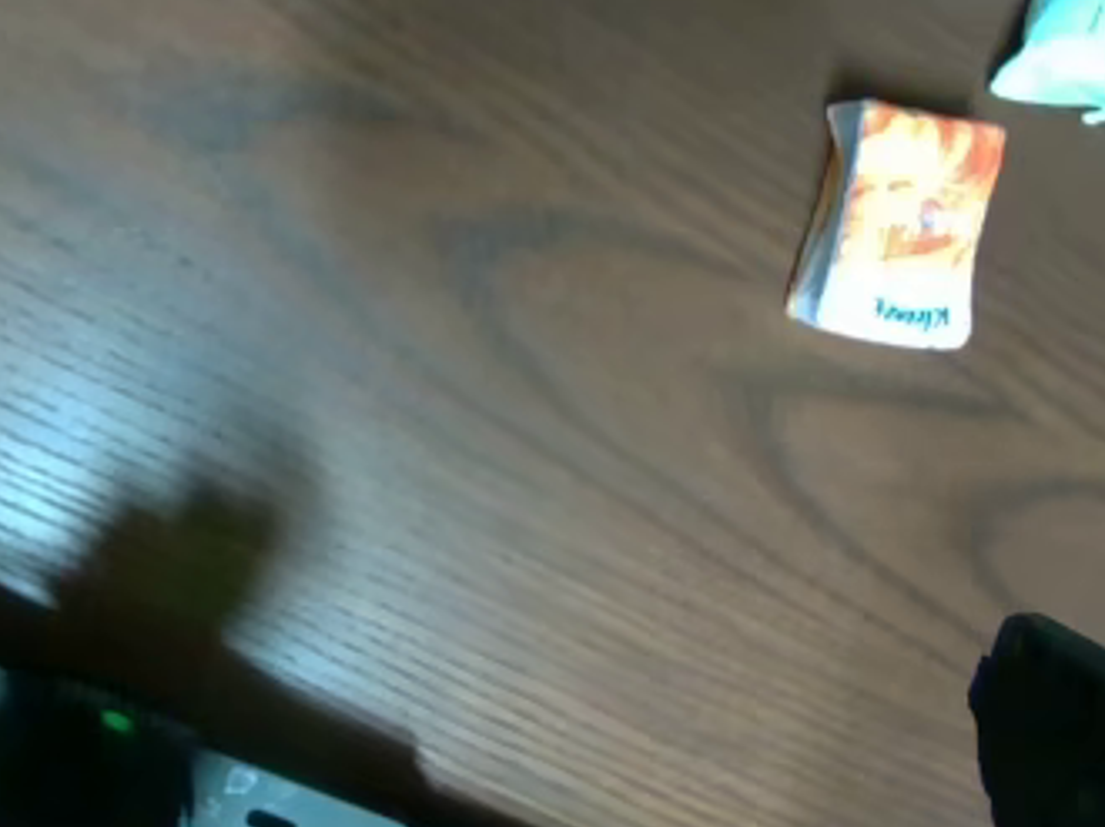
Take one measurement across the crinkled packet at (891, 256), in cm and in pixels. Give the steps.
Actual size ≈ 7.2 cm
Edges: (874, 342), (920, 113)
Size in pixels = √((920 − 874)² + (342 − 113)²) = 234 px
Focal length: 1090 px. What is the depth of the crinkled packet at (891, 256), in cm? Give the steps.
Depth = focal length × actual size ÷ size in pixels = 1090 × 7.2 ÷ 234 = 33.5 cm
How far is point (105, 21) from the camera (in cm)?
32.7
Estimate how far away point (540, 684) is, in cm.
36.3
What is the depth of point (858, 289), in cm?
33.8
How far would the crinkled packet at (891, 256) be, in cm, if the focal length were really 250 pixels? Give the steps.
Depth = focal length × actual size ÷ size in pixels = 250 × 7.2 ÷ 234 = 7.7 cm
